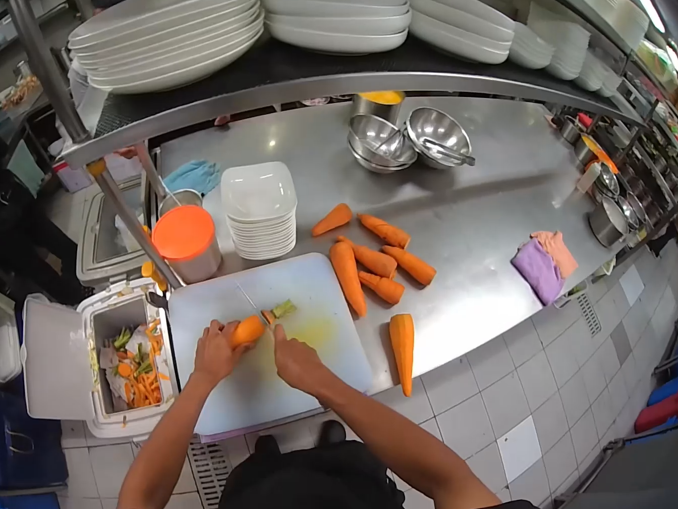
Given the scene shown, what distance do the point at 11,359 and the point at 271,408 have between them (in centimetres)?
145.8

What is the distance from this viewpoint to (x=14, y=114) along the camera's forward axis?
112.1 centimetres

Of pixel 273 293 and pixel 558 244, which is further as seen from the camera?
pixel 558 244

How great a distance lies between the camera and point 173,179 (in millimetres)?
836

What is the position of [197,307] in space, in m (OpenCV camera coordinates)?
(-0.306, 0.114, 0.619)

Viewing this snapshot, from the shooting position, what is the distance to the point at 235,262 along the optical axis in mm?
762

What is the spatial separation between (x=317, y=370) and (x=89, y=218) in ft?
3.657

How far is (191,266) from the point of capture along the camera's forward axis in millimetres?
657

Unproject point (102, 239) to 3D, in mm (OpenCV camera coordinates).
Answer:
(-911, -74, 954)

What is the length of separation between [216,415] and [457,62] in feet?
2.658

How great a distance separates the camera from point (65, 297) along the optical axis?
140.0 centimetres

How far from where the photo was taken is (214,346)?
52.1cm

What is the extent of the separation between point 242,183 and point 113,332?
80.1 cm

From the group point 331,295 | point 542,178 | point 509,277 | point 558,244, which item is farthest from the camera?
point 542,178

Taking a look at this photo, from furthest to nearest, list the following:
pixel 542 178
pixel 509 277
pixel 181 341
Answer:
pixel 542 178 → pixel 509 277 → pixel 181 341

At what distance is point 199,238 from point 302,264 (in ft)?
0.810

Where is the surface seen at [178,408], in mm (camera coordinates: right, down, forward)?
(-229, 229, 371)

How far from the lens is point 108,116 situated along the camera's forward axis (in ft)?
0.947

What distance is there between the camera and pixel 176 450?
318 mm

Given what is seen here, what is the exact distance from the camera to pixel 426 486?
12.23 inches

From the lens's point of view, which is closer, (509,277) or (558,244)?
(509,277)

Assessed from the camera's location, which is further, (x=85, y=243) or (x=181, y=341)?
(x=85, y=243)

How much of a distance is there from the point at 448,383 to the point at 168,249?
56.51 inches
